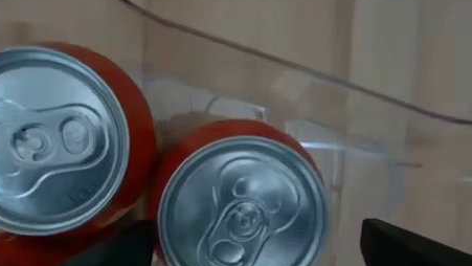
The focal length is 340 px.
Left/right offset of the red can at x=224, y=130 with respect to the end effector? Report lengths in millimetres.
10 mm to the left
How far must I push the gripper forward so the fingertips line up with the red can at x=224, y=130? Report lengths in millimetres.
20 mm
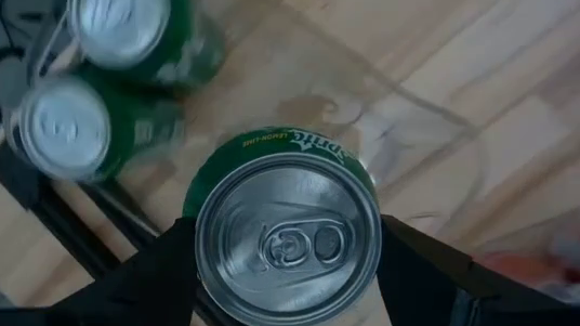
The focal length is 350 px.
Left/right offset of the green soda can at x=94, y=128 with respect to the end effector? Report lengths in millimetres.
92 mm to the left
How far must I push the gripper forward so the fingertips line up with the green soda can at x=94, y=128? Report lengths in millimetres.
91 mm
